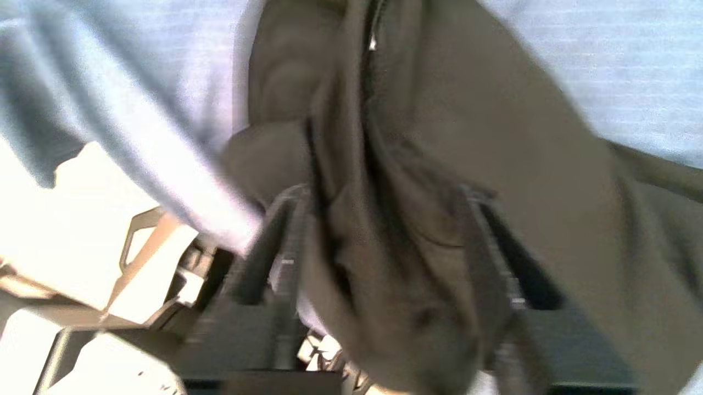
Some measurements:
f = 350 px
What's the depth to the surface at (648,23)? around 7.6 inches
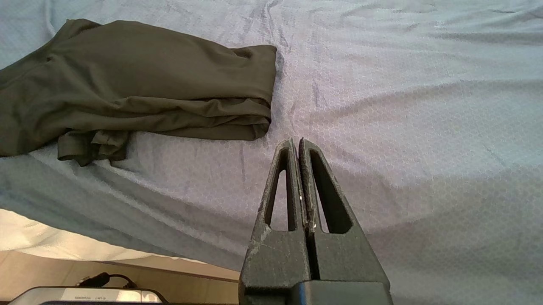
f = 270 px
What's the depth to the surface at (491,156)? around 13.1 inches
